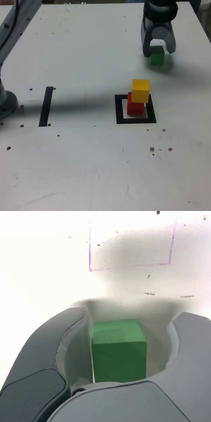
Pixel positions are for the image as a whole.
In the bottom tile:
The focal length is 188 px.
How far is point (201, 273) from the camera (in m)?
0.15
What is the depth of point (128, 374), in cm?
13.3
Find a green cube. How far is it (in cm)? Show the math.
Pixel: (119, 351)
Endpoints: (92, 350), (146, 350)
Apparent size = 146 − 92 = 54 px
Actual size ≈ 3.7 cm
Distance from the camera = focal length × actual size ÷ apparent size = 188 × 3.7 ÷ 54 = 12.9 cm
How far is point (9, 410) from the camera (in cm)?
6.5
